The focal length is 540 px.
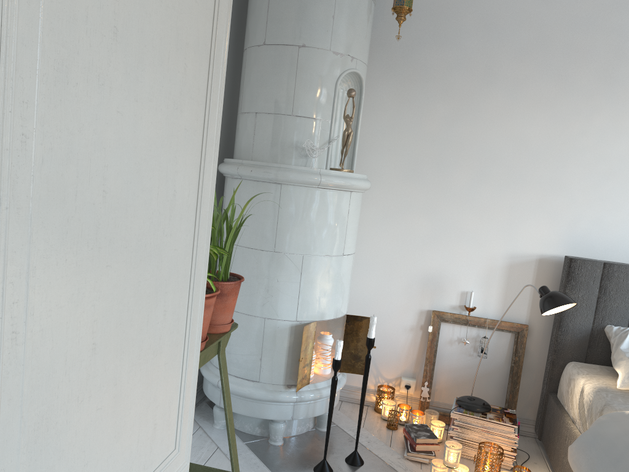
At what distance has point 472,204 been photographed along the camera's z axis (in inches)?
120

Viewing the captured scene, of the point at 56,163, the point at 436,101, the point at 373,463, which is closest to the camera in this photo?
the point at 56,163

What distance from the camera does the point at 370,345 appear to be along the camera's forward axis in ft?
8.15

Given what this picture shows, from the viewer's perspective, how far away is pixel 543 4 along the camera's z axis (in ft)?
9.44

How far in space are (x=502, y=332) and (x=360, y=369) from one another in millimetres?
875

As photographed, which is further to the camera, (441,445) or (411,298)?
(411,298)

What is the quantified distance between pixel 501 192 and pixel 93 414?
2746mm

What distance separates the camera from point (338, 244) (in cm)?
260

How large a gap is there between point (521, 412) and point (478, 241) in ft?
3.31

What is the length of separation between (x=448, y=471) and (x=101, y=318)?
2.36 m

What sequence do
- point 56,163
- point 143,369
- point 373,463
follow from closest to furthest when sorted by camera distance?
1. point 56,163
2. point 143,369
3. point 373,463

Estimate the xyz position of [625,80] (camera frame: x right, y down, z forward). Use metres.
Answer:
(1.62, -0.86, 2.84)

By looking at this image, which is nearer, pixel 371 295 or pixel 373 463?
pixel 373 463

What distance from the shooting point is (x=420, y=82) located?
3038mm

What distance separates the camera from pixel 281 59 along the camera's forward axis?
2456mm

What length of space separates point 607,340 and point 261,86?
2.17 meters

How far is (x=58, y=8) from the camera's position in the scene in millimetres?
491

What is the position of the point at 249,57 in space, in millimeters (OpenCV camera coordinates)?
(-310, -892, 2578)

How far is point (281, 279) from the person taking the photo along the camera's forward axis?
2.51 meters

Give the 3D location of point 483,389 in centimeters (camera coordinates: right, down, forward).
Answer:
(97, 83, 314)

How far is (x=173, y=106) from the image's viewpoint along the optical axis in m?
0.73

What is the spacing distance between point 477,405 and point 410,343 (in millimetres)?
554

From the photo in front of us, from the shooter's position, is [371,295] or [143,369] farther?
[371,295]
